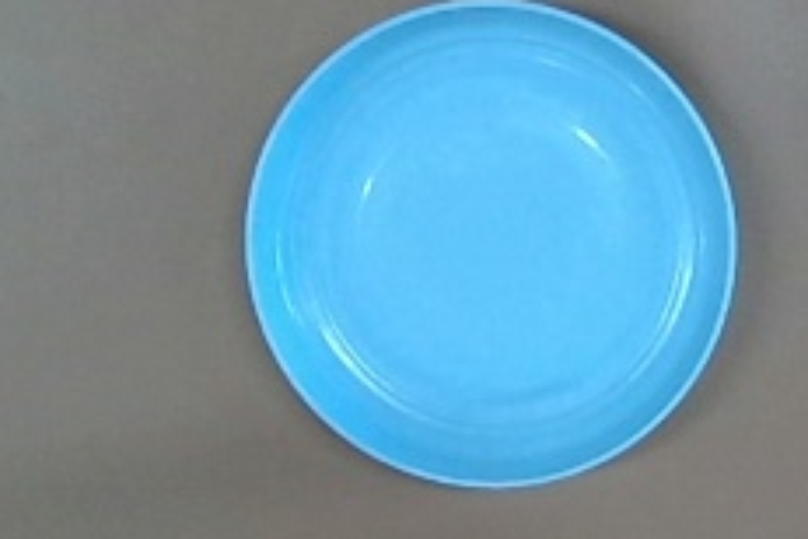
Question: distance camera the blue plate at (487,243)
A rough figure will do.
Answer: 0.57 m

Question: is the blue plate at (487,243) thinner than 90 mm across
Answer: no

